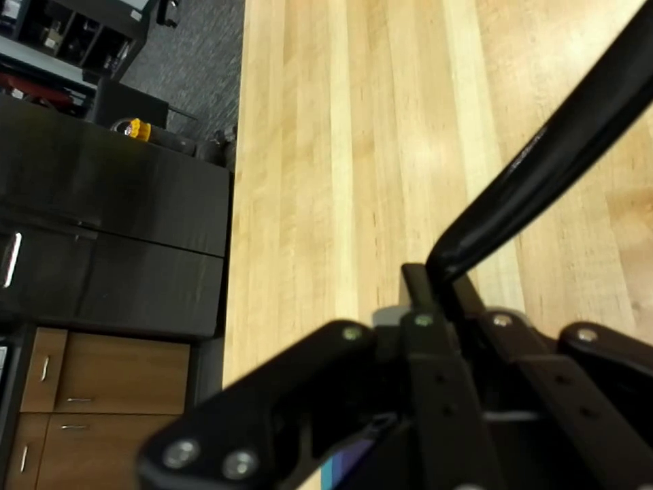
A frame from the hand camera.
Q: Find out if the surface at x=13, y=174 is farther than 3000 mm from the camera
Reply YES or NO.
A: NO
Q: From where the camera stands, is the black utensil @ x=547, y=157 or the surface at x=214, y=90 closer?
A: The black utensil @ x=547, y=157, by the look of it.
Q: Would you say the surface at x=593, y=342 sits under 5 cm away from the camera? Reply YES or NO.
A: NO
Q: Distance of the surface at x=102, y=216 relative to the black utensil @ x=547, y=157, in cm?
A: Straight line: 249.2 cm.
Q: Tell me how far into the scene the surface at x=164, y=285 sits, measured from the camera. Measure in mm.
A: The surface at x=164, y=285 sits about 2476 mm away.
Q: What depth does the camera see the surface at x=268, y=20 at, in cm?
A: Somewhere near 61.5 cm.
